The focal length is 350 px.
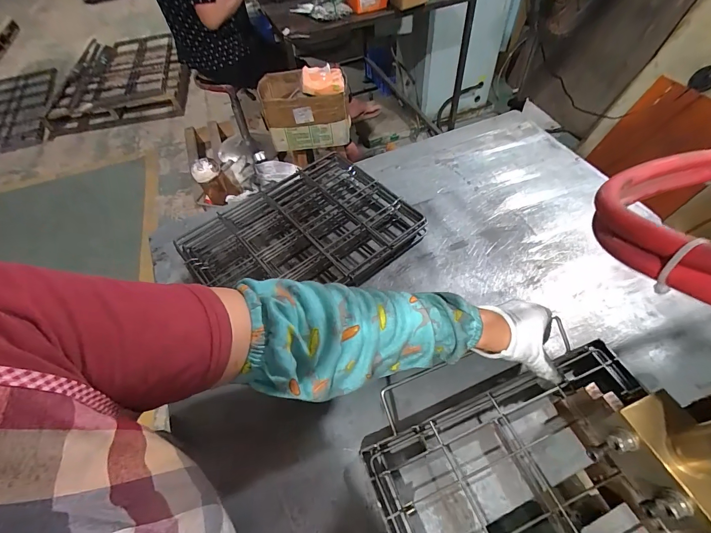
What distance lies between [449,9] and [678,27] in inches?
40.27

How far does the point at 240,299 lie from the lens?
0.303 meters

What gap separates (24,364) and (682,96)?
2253mm

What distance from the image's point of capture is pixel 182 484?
23.0cm

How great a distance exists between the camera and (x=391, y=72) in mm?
2520

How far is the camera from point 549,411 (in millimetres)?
406

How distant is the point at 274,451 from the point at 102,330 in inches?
10.61

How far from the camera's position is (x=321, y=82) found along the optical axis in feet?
3.626

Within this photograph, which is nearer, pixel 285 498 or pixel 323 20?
pixel 285 498

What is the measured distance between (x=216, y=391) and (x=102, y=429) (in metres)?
0.258

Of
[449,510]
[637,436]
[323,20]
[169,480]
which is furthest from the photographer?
[323,20]

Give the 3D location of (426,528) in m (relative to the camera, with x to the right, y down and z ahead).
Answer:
(0.072, 0.265, 0.350)

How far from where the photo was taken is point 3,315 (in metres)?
0.165

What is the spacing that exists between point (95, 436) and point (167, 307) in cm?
8.2

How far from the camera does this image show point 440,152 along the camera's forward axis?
69.5cm

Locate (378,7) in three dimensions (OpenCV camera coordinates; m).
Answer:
(0.087, -0.983, 1.309)

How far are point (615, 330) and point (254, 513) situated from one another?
50.0 centimetres

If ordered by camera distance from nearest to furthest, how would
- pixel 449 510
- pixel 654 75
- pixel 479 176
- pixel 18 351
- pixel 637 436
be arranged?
pixel 18 351 → pixel 637 436 → pixel 449 510 → pixel 479 176 → pixel 654 75

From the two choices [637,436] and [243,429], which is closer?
[637,436]

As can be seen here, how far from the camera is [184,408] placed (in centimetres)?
42.7

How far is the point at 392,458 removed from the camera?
1.267 feet

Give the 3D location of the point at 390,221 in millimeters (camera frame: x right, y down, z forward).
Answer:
(59, -75, 578)

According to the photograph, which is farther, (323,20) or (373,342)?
(323,20)
